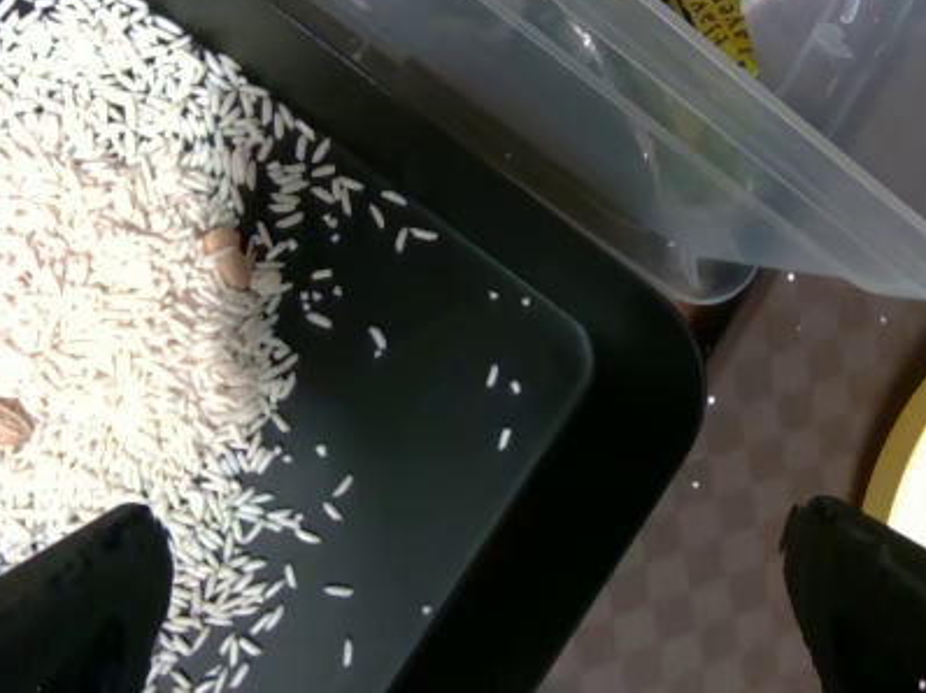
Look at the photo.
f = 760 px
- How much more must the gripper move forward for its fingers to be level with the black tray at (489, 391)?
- 9.7 centimeters
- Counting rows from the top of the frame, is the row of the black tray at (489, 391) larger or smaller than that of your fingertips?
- smaller
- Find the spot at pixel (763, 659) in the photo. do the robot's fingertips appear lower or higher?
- higher
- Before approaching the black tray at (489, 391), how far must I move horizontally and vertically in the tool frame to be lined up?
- right by 0.5 centimeters; down by 4.4 centimeters
